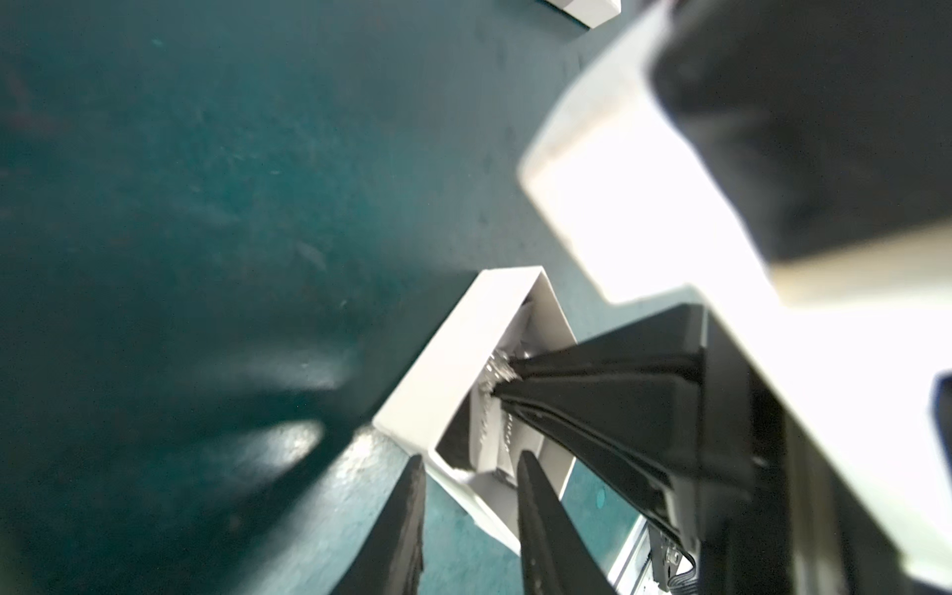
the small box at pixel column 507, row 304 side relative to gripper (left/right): Right.
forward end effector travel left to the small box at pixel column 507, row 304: 4.4 cm.
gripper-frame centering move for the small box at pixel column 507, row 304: 1.3 cm to the right, then 2.7 cm up.
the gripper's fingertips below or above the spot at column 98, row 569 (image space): Above.
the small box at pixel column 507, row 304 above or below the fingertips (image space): Above.
